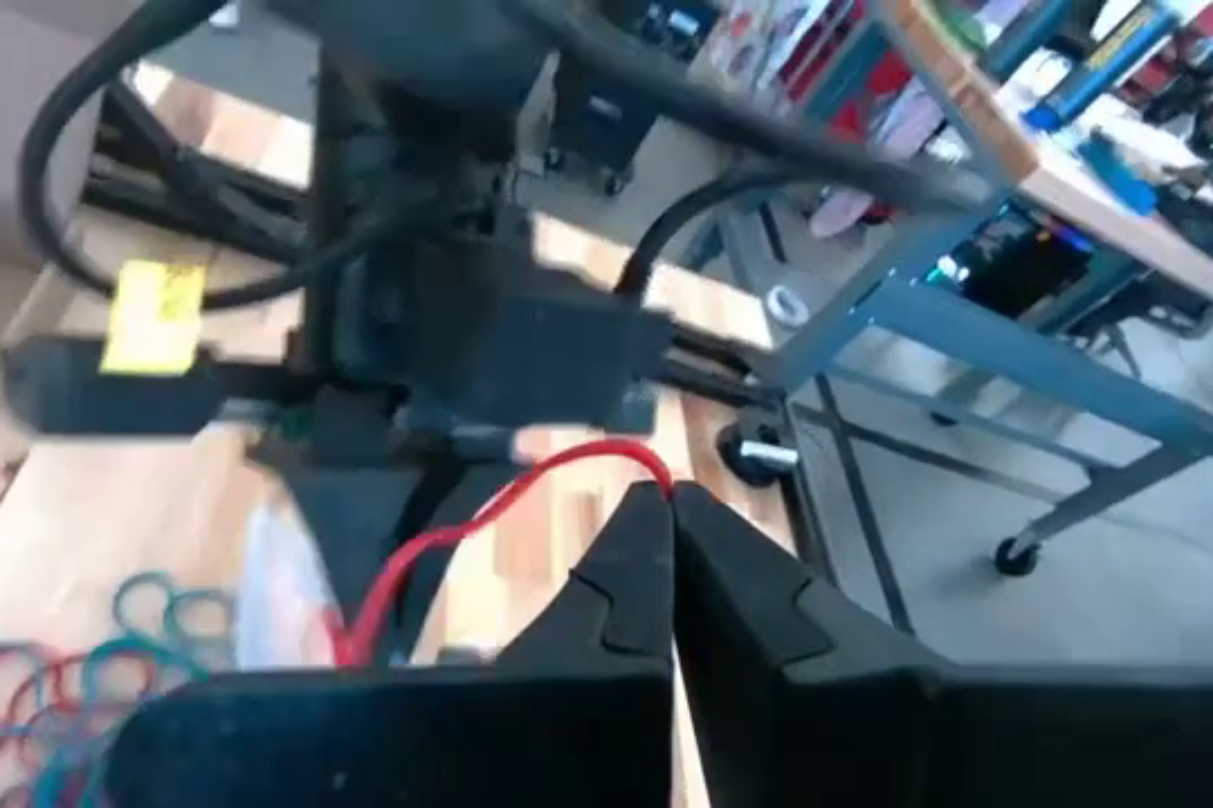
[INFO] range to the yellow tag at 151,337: 14.3 centimetres
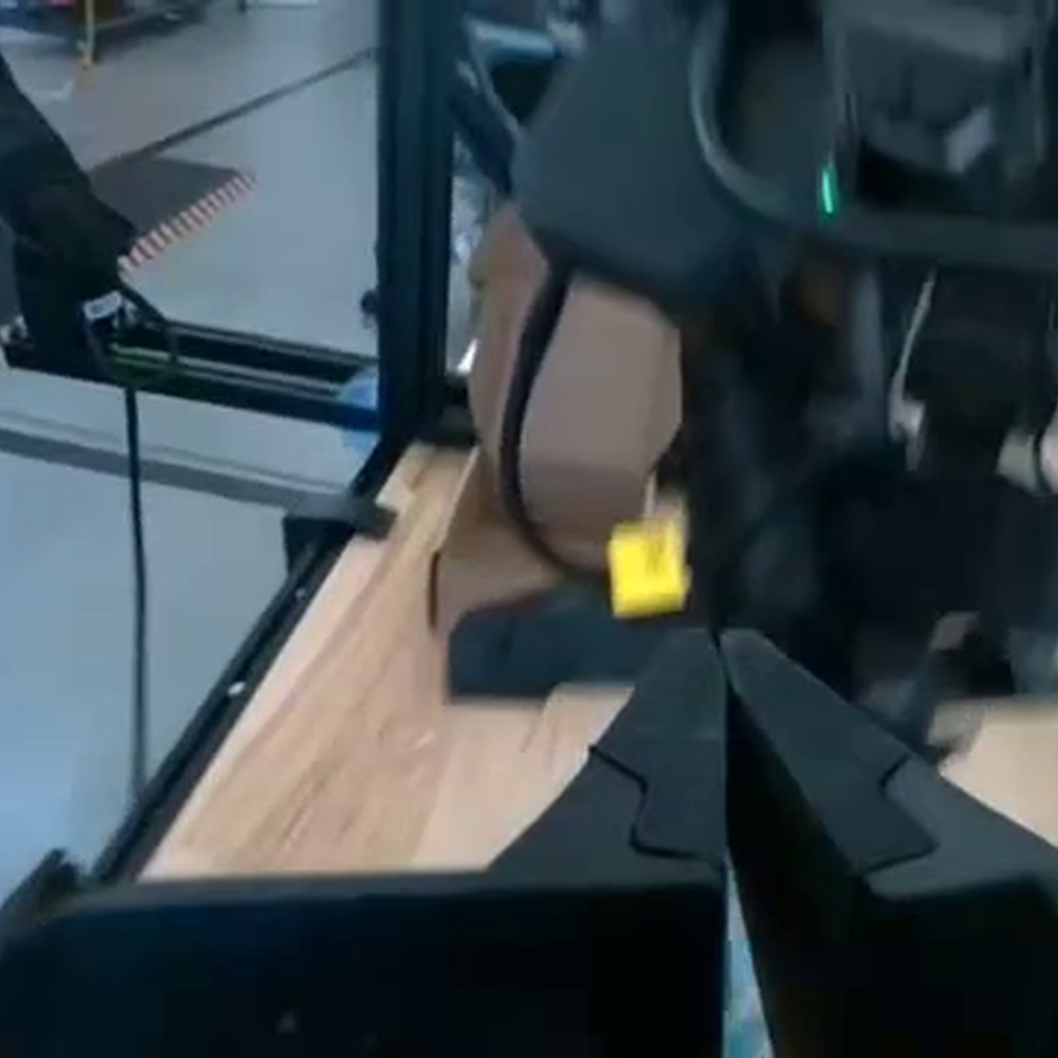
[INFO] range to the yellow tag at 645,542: 19.3 centimetres
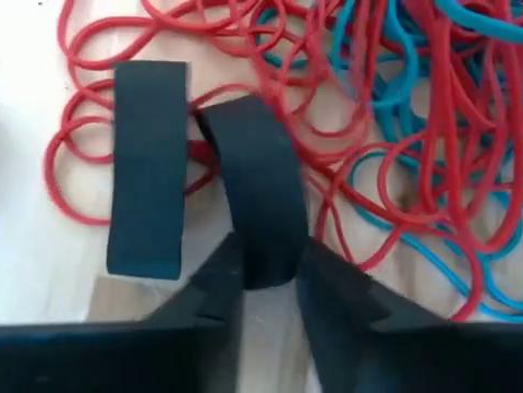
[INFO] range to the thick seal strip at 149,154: 8.7 centimetres
